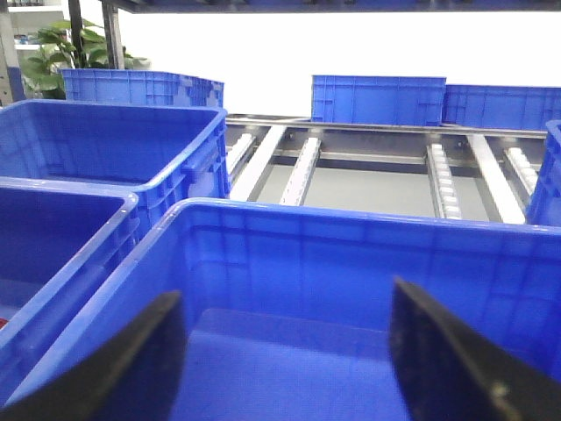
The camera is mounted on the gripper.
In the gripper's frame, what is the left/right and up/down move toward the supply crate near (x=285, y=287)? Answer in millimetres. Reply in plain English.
Move the gripper 3 millimeters to the right and 208 millimeters down.
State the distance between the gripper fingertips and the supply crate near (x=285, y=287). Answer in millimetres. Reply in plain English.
Something like 408 millimeters.
